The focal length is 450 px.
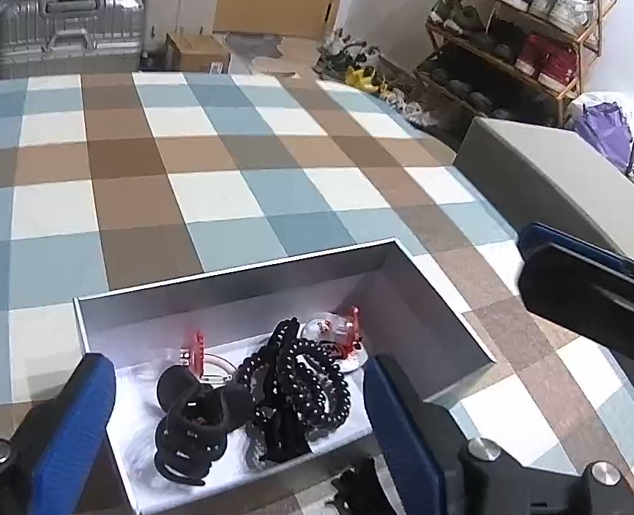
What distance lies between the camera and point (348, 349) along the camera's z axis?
263 millimetres

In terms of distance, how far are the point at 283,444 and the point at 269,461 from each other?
0.043 feet

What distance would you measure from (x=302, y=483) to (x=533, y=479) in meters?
0.136

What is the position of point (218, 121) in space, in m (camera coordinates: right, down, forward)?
(-0.099, -0.141, 0.443)

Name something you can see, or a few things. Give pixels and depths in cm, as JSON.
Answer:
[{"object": "checked tablecloth", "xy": [91, 189], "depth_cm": 31.2}, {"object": "grey box", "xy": [446, 317], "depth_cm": 23.9}]

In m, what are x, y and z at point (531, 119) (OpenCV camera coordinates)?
(0.773, -0.469, 1.409)

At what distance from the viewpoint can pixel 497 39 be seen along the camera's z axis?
142.0cm

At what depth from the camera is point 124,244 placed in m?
0.283

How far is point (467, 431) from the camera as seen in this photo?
0.841 ft

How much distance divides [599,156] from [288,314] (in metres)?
0.710

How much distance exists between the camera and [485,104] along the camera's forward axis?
1485mm

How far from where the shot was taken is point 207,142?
0.409m

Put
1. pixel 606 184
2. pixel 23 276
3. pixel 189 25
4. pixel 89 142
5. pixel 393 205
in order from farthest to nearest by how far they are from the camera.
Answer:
1. pixel 189 25
2. pixel 606 184
3. pixel 393 205
4. pixel 89 142
5. pixel 23 276

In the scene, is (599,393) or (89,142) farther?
(89,142)

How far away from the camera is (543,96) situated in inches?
55.40

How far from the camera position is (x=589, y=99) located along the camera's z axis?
1249 millimetres

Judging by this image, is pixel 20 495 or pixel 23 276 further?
pixel 23 276

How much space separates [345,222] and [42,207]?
24.1 centimetres
